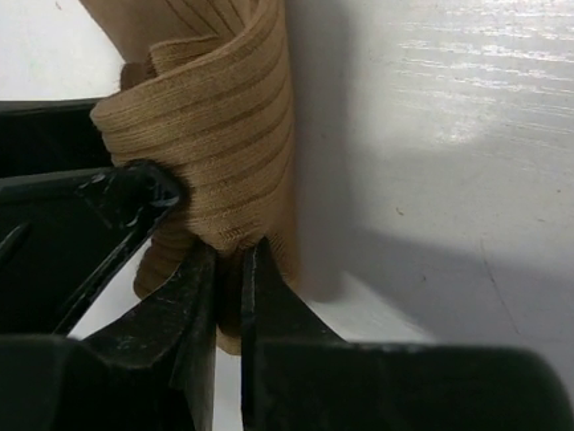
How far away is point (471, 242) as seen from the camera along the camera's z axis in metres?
0.12

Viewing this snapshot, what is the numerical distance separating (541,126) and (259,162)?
6.2 centimetres

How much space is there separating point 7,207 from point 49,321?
33 millimetres

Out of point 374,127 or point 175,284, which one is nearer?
point 175,284

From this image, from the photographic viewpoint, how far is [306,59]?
0.14 meters

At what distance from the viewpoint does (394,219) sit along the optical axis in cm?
13.1

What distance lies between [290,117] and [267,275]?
0.04 meters

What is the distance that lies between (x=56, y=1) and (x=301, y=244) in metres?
0.18

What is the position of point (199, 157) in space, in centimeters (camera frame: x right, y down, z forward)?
(-2.1, -1.4, 12.3)

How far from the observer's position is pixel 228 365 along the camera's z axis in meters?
0.22

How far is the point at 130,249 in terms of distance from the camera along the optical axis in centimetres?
12.7

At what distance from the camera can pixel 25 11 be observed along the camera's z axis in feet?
0.87

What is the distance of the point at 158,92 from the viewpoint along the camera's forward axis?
0.12 m

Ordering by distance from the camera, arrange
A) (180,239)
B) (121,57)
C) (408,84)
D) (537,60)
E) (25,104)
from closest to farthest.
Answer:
(537,60)
(408,84)
(180,239)
(25,104)
(121,57)

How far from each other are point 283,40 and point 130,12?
0.07 metres

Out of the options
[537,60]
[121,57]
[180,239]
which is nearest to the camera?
[537,60]

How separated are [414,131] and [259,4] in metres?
0.05

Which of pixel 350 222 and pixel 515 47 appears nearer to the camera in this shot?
pixel 515 47

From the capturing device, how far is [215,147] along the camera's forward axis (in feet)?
0.40

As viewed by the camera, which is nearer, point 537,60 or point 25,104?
point 537,60

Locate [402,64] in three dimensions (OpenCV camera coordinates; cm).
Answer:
(2.5, -3.4, 11.5)

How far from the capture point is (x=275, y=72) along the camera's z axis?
12.3 centimetres

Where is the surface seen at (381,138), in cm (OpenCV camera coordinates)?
(2.2, -1.9, 12.6)
